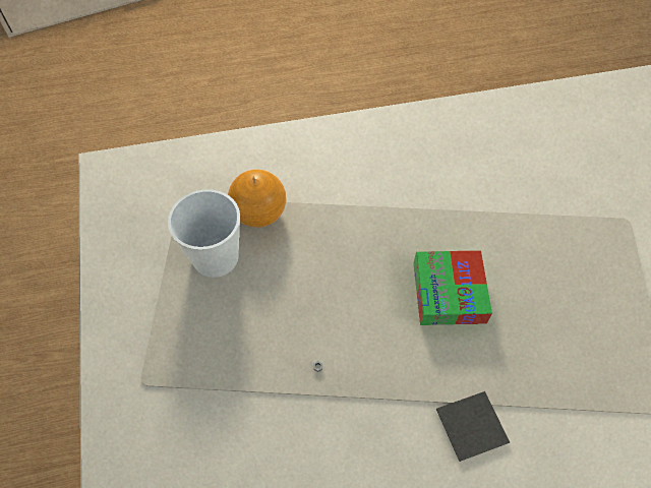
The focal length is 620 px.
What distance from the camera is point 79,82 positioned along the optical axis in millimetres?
1882

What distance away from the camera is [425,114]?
0.858 metres

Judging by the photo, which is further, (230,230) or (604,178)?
(604,178)

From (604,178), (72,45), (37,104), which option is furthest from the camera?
(72,45)

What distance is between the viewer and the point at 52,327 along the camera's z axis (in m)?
1.469

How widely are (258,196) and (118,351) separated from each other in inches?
9.03

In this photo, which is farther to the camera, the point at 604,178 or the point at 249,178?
the point at 604,178

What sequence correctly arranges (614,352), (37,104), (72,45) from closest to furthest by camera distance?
(614,352) → (37,104) → (72,45)

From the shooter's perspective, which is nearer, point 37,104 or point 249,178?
point 249,178

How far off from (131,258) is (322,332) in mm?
247

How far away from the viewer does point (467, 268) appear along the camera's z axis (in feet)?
2.288

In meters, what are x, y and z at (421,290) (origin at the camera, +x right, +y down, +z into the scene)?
(0.106, 0.051, 0.683)

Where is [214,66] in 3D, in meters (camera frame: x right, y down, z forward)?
(-0.343, -0.547, 1.919)

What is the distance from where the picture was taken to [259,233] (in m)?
0.754

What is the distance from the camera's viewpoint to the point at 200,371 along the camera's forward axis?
66.4cm

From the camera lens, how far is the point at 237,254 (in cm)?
71.7

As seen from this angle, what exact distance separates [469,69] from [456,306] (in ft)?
4.636

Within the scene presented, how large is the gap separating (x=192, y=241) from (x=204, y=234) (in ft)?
0.060

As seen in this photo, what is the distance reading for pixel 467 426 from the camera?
0.633 meters

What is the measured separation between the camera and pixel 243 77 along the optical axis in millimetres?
1895

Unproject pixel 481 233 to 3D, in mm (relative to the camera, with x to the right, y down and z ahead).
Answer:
(189, -13, 755)

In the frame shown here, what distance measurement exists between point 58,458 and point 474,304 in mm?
1043

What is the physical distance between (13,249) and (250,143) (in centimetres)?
103.1
